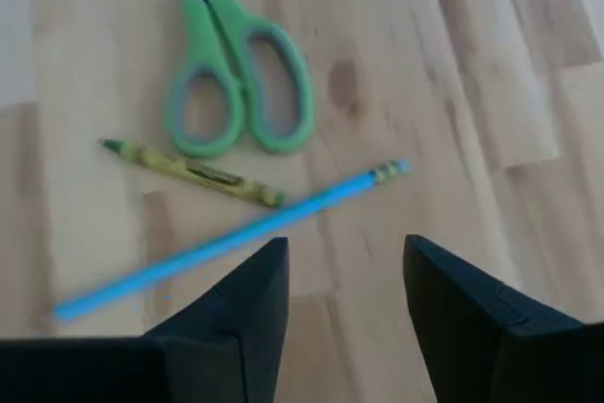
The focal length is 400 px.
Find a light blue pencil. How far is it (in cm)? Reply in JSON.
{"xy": [228, 243], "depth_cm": 18.7}
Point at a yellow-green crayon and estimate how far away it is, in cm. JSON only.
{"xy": [193, 171], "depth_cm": 18.9}
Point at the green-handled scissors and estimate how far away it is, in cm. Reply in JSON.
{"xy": [230, 66], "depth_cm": 20.4}
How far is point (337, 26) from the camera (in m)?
0.217
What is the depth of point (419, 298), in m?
0.090
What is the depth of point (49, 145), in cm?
19.1
